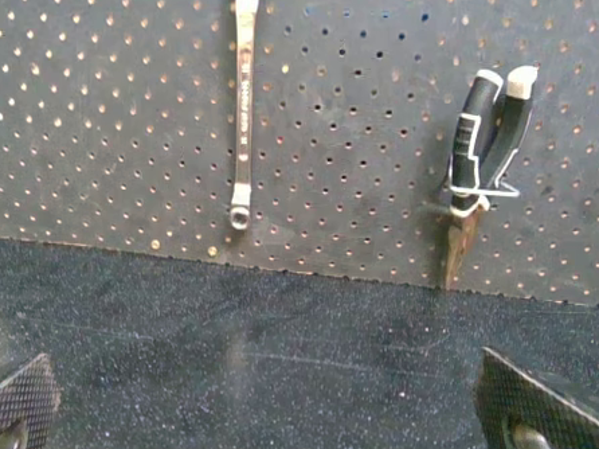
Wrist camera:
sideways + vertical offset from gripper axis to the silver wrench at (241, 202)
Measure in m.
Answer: The gripper should go 0.026 metres to the left and 0.068 metres down.
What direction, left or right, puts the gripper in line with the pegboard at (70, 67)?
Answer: Left.
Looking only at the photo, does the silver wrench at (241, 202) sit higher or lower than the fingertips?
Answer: In the photo, the silver wrench at (241, 202) appears higher than the fingertips.
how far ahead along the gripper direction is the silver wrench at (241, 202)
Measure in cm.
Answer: 23.9 centimetres more.
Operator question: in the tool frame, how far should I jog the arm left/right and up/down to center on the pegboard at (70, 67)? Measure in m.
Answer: To line the gripper up with the pegboard at (70, 67) in its own frame, it should move 0.159 metres to the left and 0.028 metres up.
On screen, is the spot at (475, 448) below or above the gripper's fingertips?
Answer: In the photo, the spot at (475, 448) is below the gripper's fingertips.
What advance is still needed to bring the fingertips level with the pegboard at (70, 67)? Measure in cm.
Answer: About 27.0 centimetres, forward only.
